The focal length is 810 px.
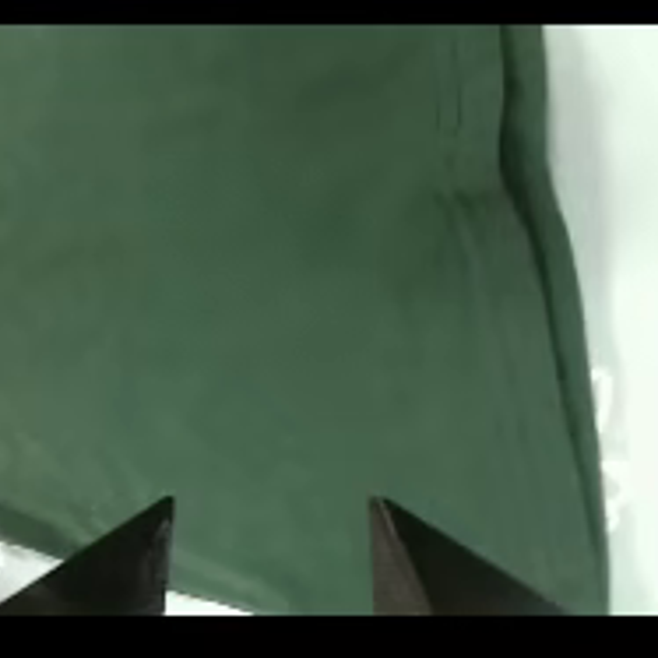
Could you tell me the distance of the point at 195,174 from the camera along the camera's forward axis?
0.937 ft

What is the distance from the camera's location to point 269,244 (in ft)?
0.907

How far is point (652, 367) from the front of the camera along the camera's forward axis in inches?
8.40

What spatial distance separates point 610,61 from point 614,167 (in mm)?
25

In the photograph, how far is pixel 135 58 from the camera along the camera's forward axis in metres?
0.286

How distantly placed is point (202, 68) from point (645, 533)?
19.8 cm

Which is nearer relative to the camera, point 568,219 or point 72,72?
point 568,219

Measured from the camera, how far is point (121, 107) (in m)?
0.296

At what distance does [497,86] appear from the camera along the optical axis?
0.726 ft

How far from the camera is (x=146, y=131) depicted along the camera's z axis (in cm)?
29.3

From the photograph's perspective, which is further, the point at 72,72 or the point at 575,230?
the point at 72,72

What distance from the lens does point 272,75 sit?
257 mm

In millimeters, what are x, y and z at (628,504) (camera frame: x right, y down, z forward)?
(82, 49, 227)

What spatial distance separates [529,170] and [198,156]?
0.385ft

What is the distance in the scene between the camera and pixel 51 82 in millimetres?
311

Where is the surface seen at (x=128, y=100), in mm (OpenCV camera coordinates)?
(-73, -83, 293)

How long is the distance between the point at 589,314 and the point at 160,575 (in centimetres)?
12.9

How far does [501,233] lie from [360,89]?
0.195 ft

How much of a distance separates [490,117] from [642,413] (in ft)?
0.290

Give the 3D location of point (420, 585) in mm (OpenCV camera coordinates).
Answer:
(17, 49, 154)
